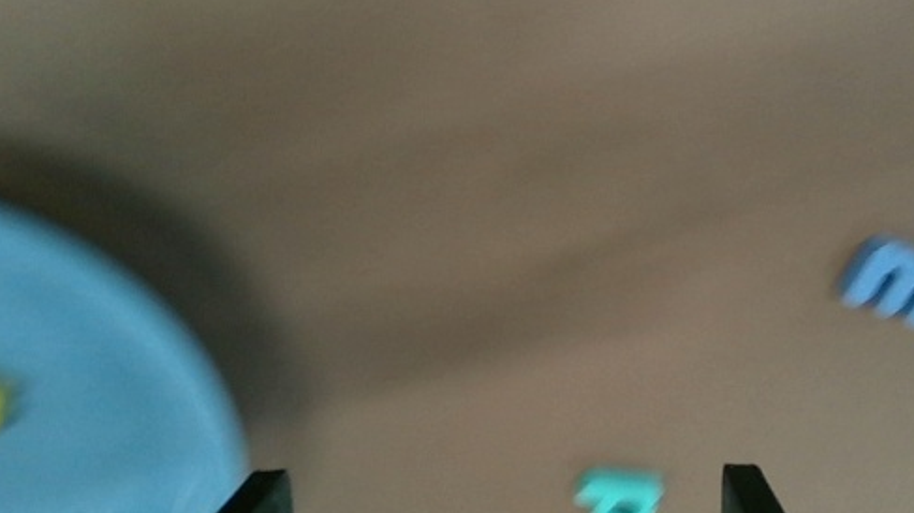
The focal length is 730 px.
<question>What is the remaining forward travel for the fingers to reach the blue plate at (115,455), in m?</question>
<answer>0.080</answer>
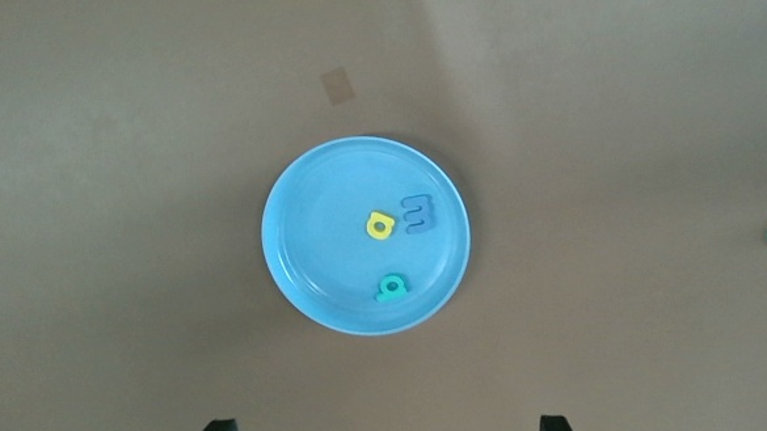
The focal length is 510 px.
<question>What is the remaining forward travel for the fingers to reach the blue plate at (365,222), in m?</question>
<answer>0.340</answer>
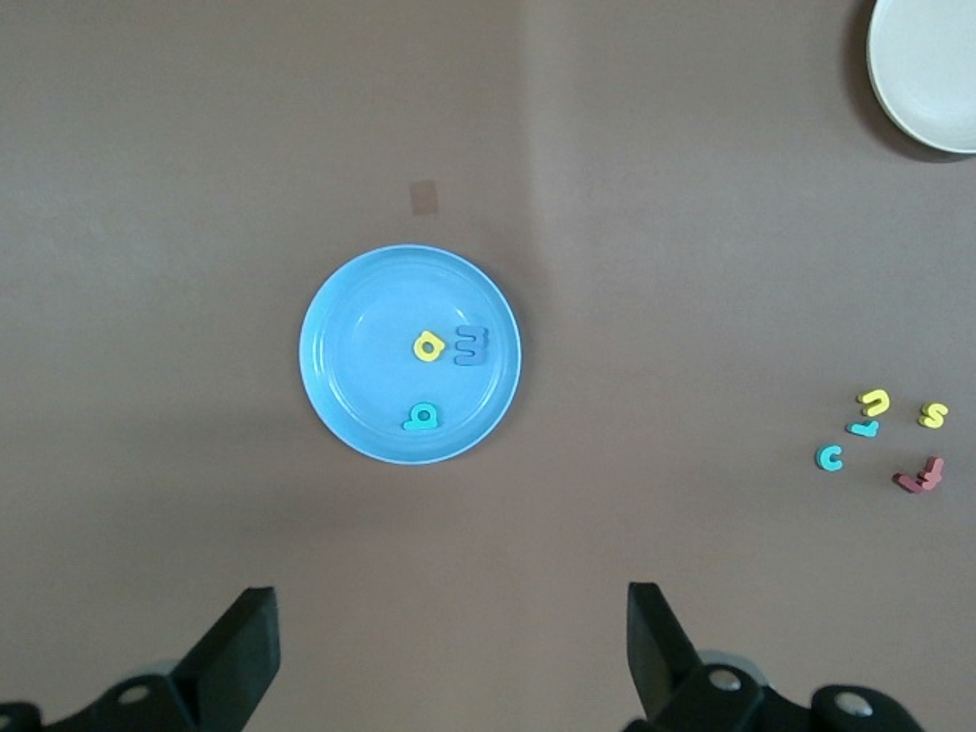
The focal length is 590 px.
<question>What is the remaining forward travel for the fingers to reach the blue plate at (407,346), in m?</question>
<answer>0.389</answer>
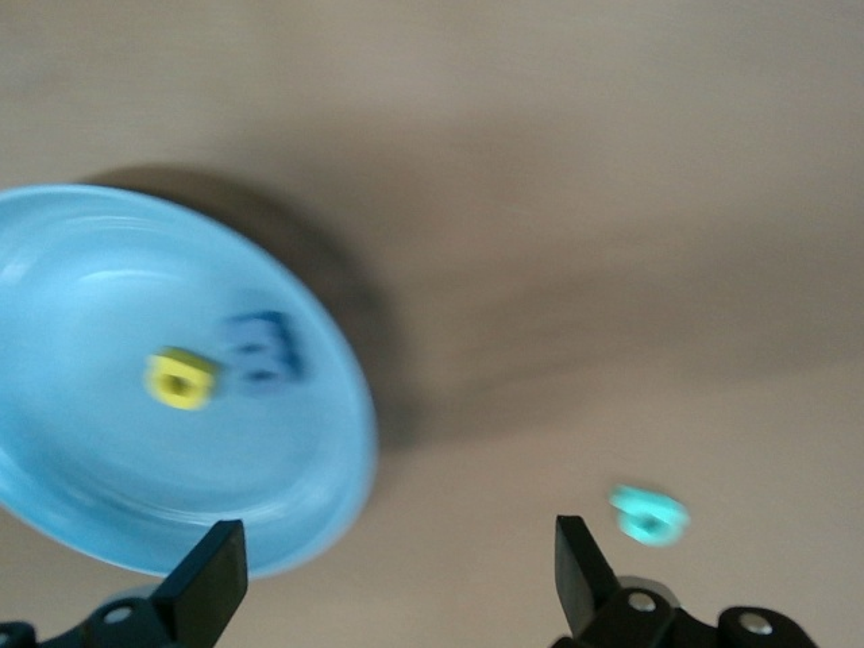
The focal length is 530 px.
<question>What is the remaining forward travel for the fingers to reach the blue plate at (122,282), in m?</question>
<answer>0.057</answer>
